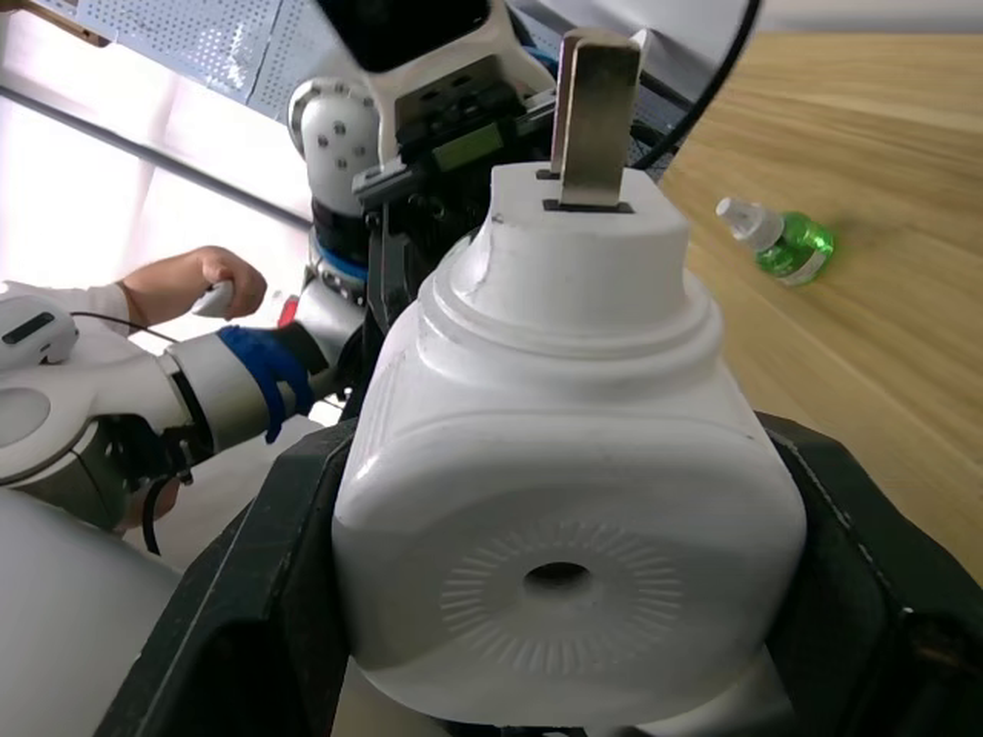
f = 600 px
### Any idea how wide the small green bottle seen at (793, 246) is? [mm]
approximately 35 mm

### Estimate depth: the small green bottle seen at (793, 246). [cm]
approximately 39.8 cm

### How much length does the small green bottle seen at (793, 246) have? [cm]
approximately 8.0 cm

